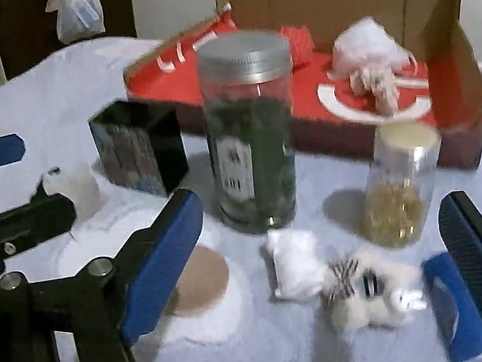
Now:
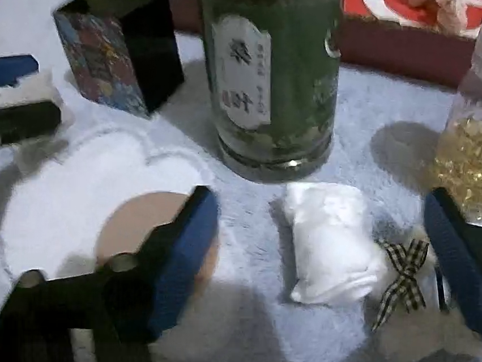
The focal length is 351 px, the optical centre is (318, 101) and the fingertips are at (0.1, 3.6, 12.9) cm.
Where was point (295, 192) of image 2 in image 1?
[273, 237]
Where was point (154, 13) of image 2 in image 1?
[168, 124]
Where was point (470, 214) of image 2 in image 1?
[387, 243]
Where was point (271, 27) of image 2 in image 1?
[250, 141]
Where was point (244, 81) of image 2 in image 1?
[237, 173]
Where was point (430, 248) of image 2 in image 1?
[359, 263]
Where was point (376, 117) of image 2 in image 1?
[326, 186]
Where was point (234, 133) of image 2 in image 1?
[232, 204]
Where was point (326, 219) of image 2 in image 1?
[292, 249]
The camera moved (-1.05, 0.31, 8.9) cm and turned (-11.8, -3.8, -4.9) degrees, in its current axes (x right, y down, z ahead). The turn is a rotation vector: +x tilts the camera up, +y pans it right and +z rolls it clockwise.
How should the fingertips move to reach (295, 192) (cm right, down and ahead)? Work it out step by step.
Same point in image 1: (273, 237)
Lens distortion: too large to triangulate
Depth ~ 13.0 cm
Right of the camera = (x - centre x) * depth / focal length = (295 - 318) * 13.0 / 351 = -0.9 cm
Down from the camera = (y - centre y) * depth / focal length = (192 - 101) * 13.0 / 351 = 3.4 cm
From the fingertips = (right, down, depth) - fingertips = (-0.9, 3.4, 13.0) - (0.1, 3.6, 12.9) = (-1.0, -0.2, 0.1) cm
Would the fingertips close on that exact spot? yes
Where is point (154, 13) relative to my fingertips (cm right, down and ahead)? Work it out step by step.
Same point in image 1: (168, 124)
Lens distortion: large, but it mostly cancels out here
With the camera's turn undone = (168, 124) rotated by (11.8, 3.8, 4.9) degrees = (195, 40)
Shift in x = 195 - 154 = 41 px
Pixels from centre = 195 - 318 = -123 px
Depth = (focal length * move right - pixels from centre * move ahead) / shift = (351 * (-1.05) - (-123) * 8.9) / 41 = (-368.55 - (-1094.7)) / 41 = 726.15 / 41 = 17.7 cm
Right of the camera ~ -9.2 cm
Down from the camera ~ -4.8 cm
From the fingertips = (right, down, depth) - fingertips = (-9.2, -4.8, 17.7) - (0.1, 3.6, 12.9) = (-9.3, -8.4, 4.8) cm
Would the fingertips close on that exact spot? no
